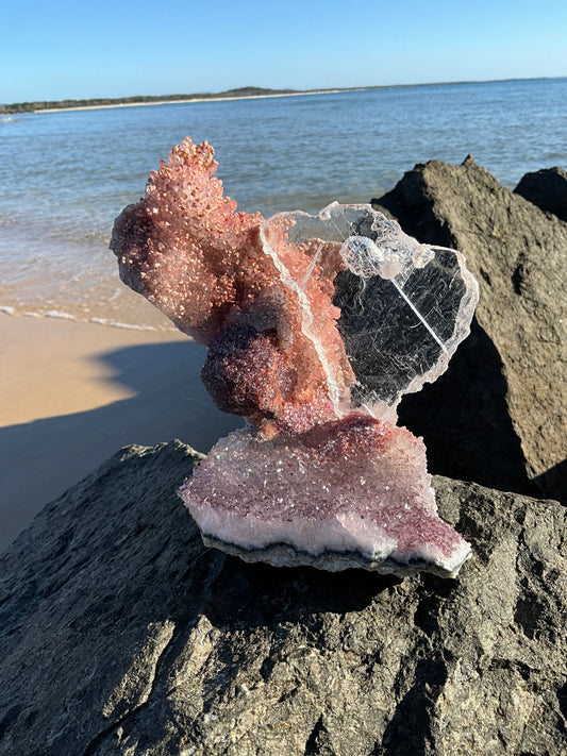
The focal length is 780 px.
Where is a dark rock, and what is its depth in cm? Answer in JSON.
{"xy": [505, 338], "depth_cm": 95.2}
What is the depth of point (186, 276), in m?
0.602
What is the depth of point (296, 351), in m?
0.622
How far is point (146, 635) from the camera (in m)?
0.613
